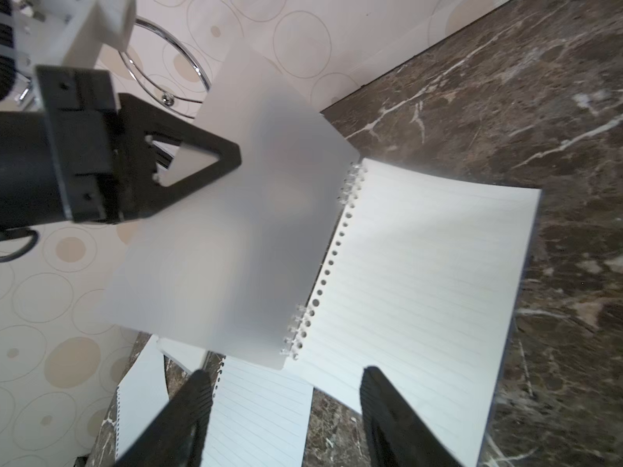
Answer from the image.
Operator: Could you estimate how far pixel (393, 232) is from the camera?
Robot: 0.291 m
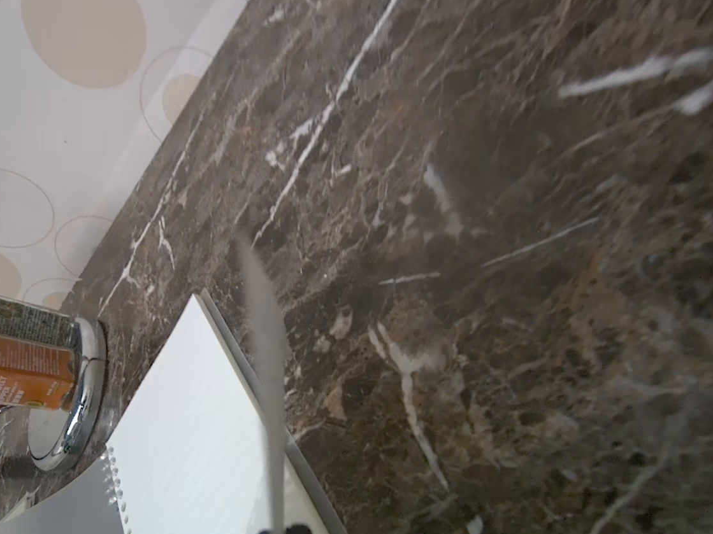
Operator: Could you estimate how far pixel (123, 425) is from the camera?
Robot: 0.307 m
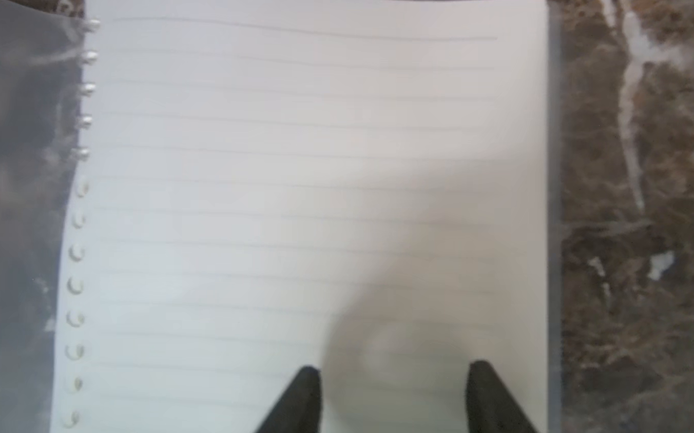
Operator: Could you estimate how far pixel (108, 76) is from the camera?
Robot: 0.135 m
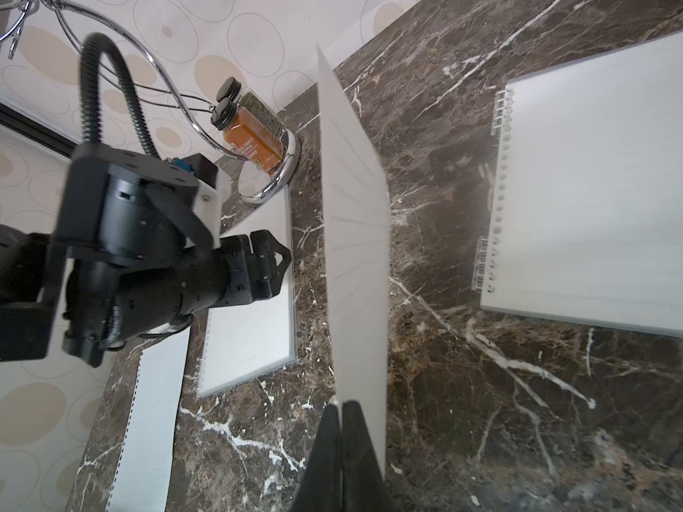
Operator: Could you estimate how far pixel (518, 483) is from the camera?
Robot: 0.180 m
